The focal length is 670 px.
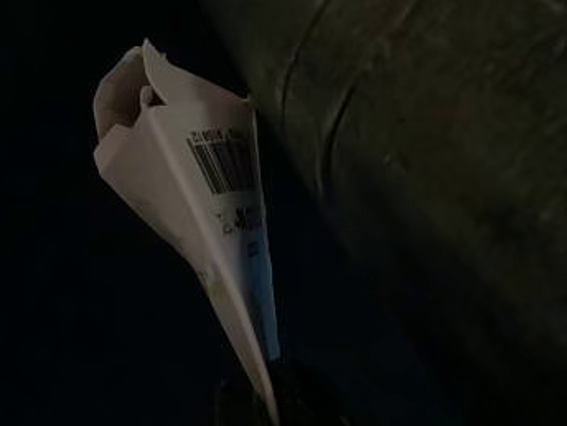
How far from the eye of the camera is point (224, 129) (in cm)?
10.9

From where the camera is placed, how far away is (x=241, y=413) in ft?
0.28

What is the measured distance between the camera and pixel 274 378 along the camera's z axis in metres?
0.09

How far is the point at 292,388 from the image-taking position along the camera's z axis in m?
0.09

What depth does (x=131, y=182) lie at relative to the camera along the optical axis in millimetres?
106

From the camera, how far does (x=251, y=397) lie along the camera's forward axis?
0.287 ft
